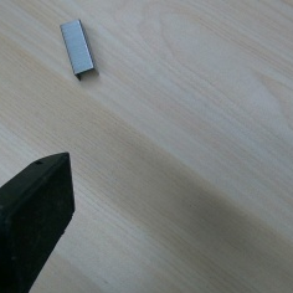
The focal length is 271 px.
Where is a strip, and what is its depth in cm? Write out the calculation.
Location: (76, 56)
Opposite edges: (67, 53), (88, 46)
Size in pixels = √((88 - 67)² + (53 - 46)²) = 22 px
Physical size ≈ 1.3 cm
Depth = focal length × physical size / size in pixels = 271 × 1.3 / 22 = 16.0 cm
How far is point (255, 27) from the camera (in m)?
0.165
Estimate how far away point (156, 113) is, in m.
0.159
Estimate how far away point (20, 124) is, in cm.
16.3
